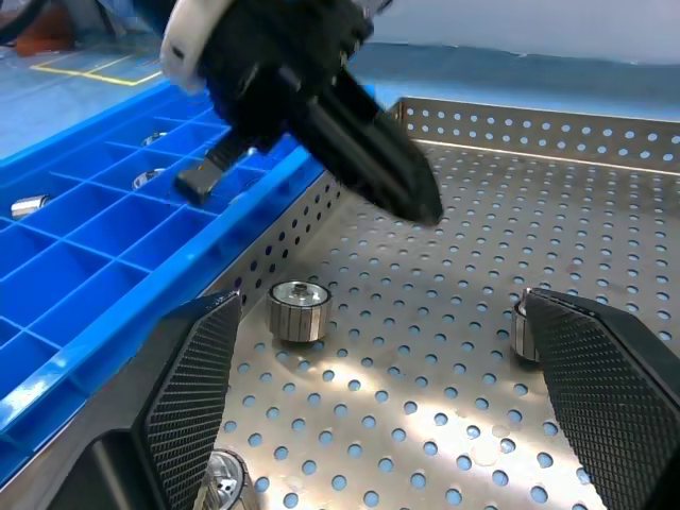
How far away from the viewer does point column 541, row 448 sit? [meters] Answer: 0.192 m
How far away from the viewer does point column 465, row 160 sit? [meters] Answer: 0.394 m
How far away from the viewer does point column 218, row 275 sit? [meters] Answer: 0.245 m
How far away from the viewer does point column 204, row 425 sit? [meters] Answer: 0.076 m
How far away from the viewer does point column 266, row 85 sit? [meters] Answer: 0.164 m
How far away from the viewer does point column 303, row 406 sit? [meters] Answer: 0.218 m
